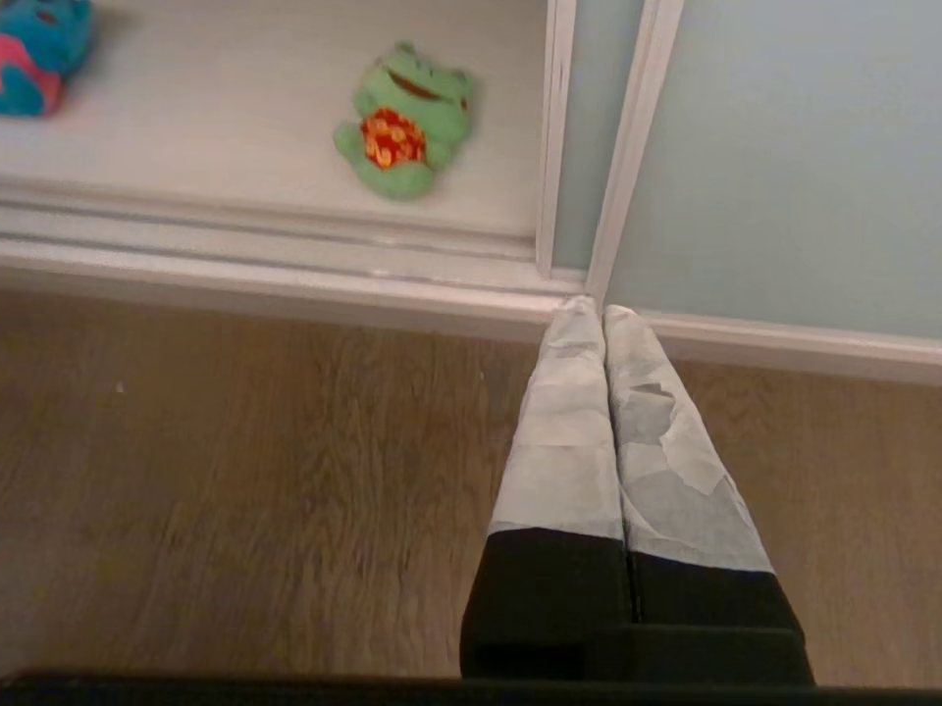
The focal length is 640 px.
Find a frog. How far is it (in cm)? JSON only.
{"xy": [411, 99], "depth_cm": 68.5}
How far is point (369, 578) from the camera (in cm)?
64.2
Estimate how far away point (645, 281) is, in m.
0.62
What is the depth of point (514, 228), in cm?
71.8
